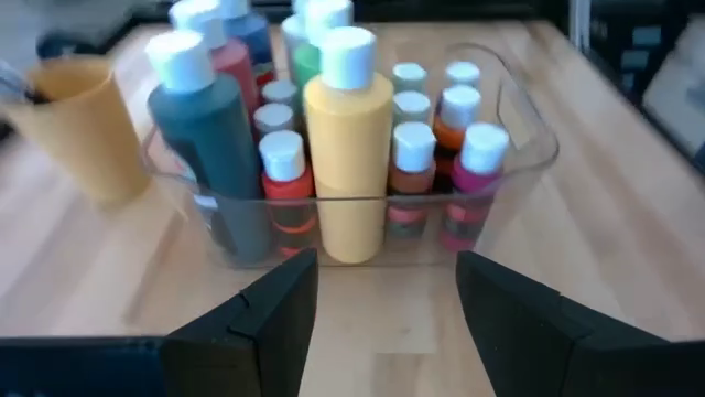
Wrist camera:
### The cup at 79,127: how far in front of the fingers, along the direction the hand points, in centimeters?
17.5 centimeters

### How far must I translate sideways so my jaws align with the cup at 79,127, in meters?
left: 0.221 meters

